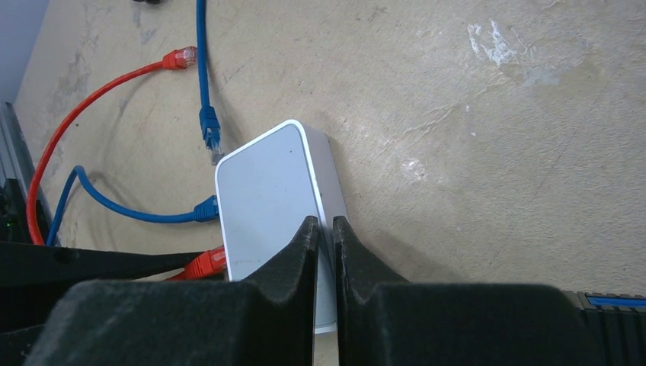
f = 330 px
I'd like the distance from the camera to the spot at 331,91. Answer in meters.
0.184 meters
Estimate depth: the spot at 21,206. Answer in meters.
0.440 meters
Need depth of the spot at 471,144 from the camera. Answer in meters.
0.140 meters
